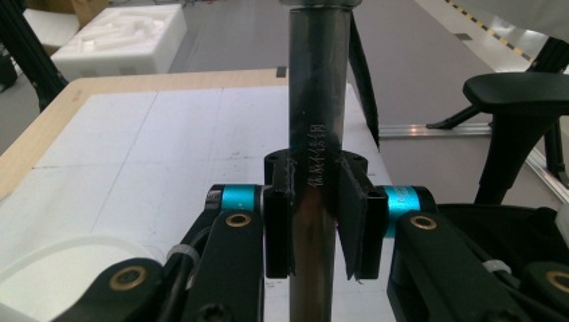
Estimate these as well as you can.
Prompt: Is the camera more than 4 cm away from the flat metal shaft located at 316,161?
Response: yes

Prompt: Is the camera more than 40 cm away from the spot at pixel 364,302?
Response: no

Prompt: Is the camera more than 300 cm away from the spot at pixel 379,57?
Response: no

Prompt: Is the camera more than 570 cm away from the spot at pixel 434,31?
Response: no

Prompt: Is the camera more than 50 cm away from the spot at pixel 164,222?
Response: no

Prompt: Is the camera more than 70 cm away from the spot at pixel 540,215?
Response: no

